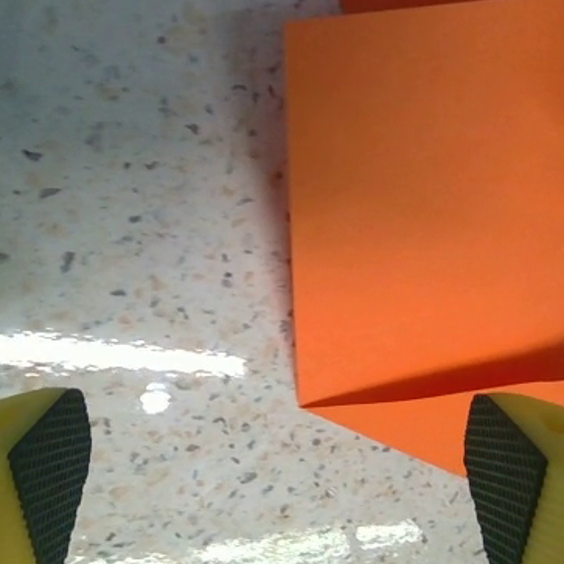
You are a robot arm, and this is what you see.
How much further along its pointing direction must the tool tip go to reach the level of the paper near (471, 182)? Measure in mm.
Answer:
53
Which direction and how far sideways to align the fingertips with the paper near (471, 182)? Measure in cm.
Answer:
right by 4.2
